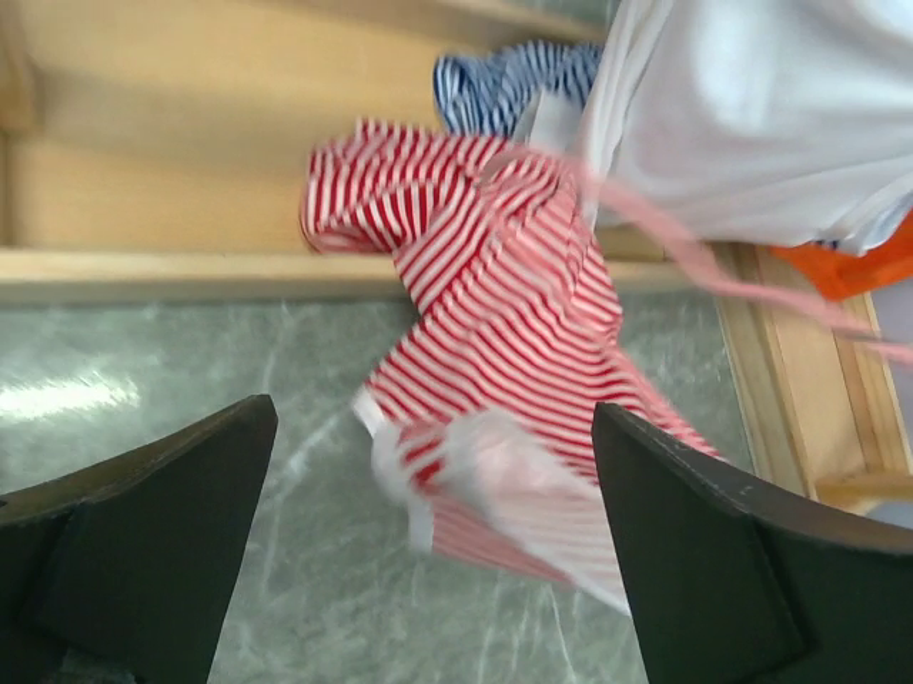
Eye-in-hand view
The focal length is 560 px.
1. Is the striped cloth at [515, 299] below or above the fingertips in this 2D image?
above
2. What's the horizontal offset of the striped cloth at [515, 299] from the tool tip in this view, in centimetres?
4.4 to the right
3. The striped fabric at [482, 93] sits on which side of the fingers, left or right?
right
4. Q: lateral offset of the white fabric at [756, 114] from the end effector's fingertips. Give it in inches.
6.4 to the right
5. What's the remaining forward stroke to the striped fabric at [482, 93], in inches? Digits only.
14.6
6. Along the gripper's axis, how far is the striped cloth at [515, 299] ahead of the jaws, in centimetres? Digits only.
17.7
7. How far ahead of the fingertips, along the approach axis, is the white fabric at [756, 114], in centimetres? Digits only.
20.1
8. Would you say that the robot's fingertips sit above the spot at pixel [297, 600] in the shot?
yes
